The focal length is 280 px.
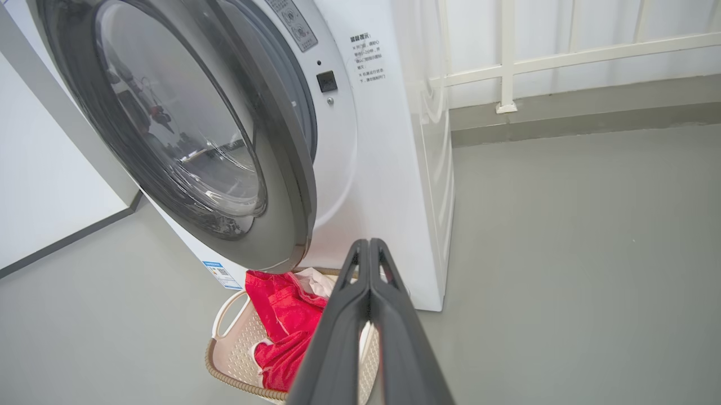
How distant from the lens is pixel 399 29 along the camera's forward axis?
0.950ft

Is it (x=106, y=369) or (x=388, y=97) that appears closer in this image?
(x=388, y=97)

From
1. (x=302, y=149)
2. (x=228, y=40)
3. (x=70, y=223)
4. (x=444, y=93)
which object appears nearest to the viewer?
(x=228, y=40)

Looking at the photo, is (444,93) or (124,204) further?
(124,204)

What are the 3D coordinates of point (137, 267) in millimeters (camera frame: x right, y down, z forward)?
(-931, 173, 1139)

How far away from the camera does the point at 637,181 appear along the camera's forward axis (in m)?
0.761

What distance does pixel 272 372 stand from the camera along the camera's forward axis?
0.473 meters

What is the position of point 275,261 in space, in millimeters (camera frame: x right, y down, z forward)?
(-129, 55, 423)

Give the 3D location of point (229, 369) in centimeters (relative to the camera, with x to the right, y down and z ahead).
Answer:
(-23.9, 26.2, 50.2)

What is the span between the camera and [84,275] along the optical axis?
1.217m

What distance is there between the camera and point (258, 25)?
328 millimetres

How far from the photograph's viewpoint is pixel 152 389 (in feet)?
2.093

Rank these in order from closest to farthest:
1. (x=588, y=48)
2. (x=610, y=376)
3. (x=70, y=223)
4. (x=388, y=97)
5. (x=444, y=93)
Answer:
1. (x=388, y=97)
2. (x=610, y=376)
3. (x=444, y=93)
4. (x=588, y=48)
5. (x=70, y=223)

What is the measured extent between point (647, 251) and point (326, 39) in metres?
0.767

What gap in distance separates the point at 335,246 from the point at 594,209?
702mm

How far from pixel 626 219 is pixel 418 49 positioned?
2.268ft

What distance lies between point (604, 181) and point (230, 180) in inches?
39.39

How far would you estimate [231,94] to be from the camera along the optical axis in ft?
0.748

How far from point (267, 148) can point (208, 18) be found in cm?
10.2

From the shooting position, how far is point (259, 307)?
0.583 metres

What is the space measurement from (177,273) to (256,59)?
104.2 cm

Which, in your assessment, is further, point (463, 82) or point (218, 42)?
point (463, 82)

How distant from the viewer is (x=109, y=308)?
0.959 m
